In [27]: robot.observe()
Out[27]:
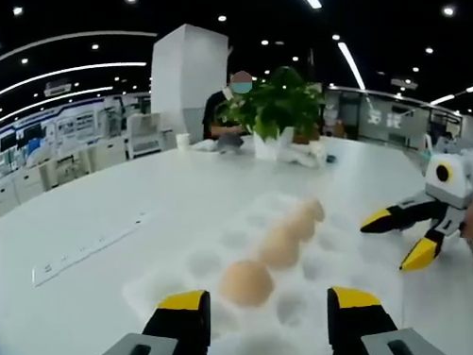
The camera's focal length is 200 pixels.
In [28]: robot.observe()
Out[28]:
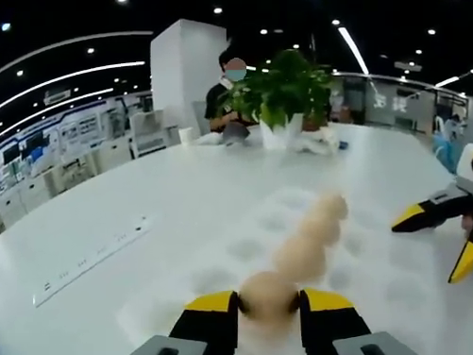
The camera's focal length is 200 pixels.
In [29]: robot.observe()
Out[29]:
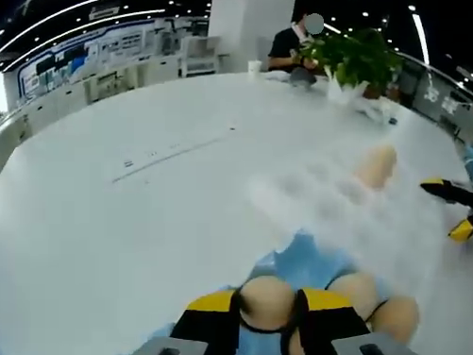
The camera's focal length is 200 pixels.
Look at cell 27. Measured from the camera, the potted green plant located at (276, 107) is 56.8 centimeters away.
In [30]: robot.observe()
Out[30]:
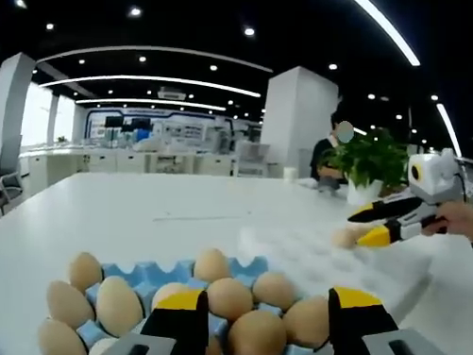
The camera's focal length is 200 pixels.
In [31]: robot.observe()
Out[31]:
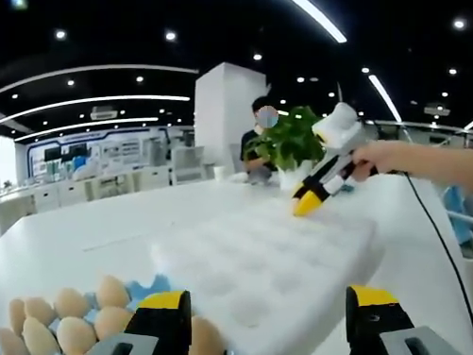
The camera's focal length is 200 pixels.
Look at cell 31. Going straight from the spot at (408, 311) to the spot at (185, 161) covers 306.6 centimeters.
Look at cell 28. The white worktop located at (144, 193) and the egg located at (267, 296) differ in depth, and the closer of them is the egg.
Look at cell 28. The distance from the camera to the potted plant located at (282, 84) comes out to 50.5 centimeters.
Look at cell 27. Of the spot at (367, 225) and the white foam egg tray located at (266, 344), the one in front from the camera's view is the white foam egg tray located at (266, 344).
